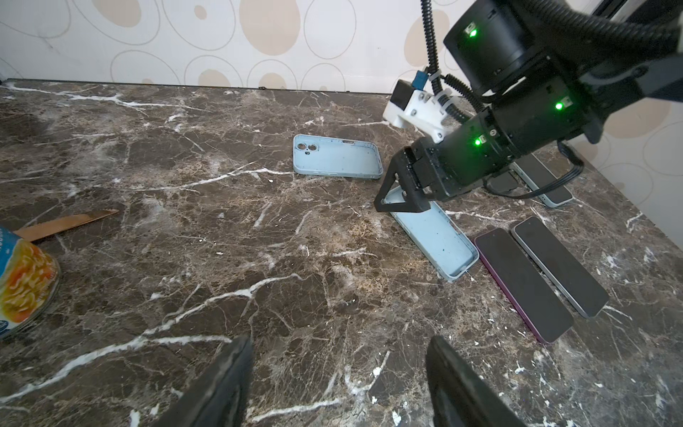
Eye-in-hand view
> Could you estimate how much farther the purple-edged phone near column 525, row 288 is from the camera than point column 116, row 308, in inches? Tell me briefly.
Approximately 3.8 in.
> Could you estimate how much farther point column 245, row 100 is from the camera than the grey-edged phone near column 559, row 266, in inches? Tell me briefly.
Approximately 2.8 in.
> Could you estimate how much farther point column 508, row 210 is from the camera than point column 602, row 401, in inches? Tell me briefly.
Approximately 5.8 in.
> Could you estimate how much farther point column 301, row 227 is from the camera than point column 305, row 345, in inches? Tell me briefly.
Approximately 2.9 in.
